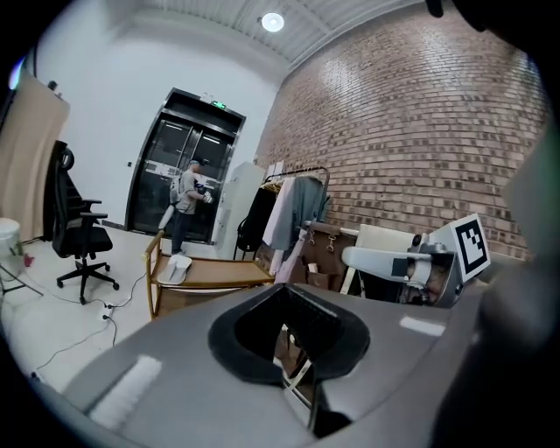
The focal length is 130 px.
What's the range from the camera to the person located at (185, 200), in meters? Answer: 1.731 meters from the camera.
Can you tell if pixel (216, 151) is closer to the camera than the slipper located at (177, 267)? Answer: Nope.
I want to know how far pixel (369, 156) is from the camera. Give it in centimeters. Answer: Depth: 89.5 centimeters.
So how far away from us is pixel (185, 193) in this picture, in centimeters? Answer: It's 170.2 centimeters away.
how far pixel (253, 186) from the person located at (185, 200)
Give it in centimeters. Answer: Best guess: 114.2 centimeters.
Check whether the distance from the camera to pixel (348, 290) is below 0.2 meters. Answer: Nope.
